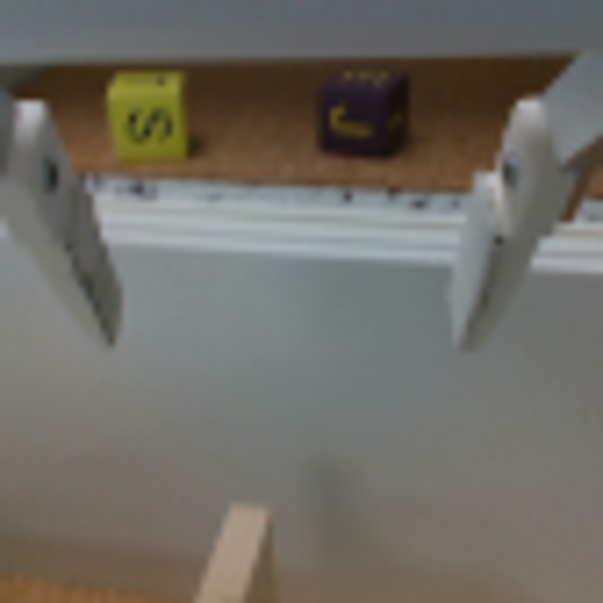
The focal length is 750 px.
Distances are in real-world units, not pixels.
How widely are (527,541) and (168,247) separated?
0.752 feet

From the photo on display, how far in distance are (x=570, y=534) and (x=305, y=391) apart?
0.490ft

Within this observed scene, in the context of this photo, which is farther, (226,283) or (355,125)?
(355,125)

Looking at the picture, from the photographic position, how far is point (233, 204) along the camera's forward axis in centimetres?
37.5

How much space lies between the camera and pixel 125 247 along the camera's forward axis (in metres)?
0.348

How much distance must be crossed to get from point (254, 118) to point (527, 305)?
0.209 metres

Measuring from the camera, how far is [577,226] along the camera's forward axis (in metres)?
0.342

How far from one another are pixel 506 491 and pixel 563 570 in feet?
0.190

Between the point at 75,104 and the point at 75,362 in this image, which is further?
the point at 75,104

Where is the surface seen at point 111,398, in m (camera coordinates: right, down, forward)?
(-0.100, 0.049, 0.383)

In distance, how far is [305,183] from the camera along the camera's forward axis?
0.364 m

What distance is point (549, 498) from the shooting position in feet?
1.199

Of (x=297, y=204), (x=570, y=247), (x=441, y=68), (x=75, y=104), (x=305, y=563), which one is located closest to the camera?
(x=570, y=247)

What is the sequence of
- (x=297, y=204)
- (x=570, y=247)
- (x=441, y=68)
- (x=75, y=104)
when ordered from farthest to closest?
(x=441, y=68)
(x=75, y=104)
(x=297, y=204)
(x=570, y=247)

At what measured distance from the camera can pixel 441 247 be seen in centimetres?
33.1

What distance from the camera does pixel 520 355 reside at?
0.330 meters

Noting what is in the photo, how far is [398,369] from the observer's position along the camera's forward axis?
345 mm

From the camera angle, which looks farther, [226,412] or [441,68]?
[441,68]

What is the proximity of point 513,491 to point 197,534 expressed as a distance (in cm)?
17.3

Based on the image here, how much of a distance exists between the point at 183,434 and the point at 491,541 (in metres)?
0.166

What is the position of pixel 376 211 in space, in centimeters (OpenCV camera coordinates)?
(3.3, -4.4, 36.2)

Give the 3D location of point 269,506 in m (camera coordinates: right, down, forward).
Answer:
(-0.021, 0.108, 0.400)

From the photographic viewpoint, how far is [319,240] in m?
0.341
